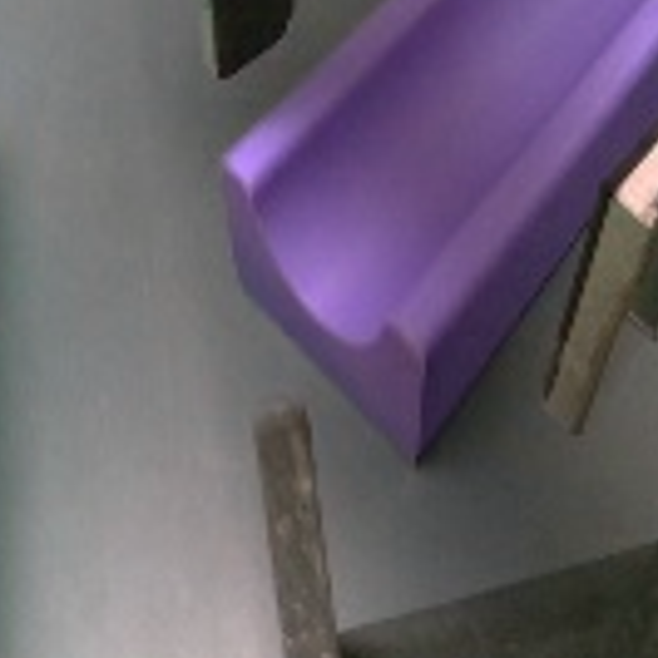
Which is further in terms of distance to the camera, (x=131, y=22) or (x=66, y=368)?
(x=131, y=22)

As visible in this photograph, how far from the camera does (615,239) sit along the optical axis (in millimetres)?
113

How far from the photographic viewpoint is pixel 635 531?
0.17 metres

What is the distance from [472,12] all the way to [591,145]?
1.90 inches

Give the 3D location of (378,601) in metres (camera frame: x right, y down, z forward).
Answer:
(0.011, 0.043, 0.162)

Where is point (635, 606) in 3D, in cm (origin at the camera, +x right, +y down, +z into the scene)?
(6.1, 4.2, 15.3)

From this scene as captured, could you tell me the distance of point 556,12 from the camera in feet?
0.70

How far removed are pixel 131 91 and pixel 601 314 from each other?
0.521ft

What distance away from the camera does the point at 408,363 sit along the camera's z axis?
15.3 centimetres

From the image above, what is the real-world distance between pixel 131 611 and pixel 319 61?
0.438 feet

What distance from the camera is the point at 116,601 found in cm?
16.5

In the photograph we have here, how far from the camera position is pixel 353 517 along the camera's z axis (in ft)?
0.56

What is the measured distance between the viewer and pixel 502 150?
0.626 feet

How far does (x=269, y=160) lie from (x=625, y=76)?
0.08 metres

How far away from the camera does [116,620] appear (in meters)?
0.16

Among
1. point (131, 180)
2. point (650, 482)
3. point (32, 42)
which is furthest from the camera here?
point (32, 42)

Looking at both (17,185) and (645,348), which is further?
(17,185)

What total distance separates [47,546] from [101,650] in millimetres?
23

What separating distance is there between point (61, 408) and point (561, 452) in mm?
117

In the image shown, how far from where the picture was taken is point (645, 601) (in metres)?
0.15

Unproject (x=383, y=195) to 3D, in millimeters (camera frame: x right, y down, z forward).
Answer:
(13, -24, 186)

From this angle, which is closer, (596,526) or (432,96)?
(596,526)

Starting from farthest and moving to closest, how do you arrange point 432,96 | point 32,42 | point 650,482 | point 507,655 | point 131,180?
point 32,42 → point 131,180 → point 432,96 → point 650,482 → point 507,655
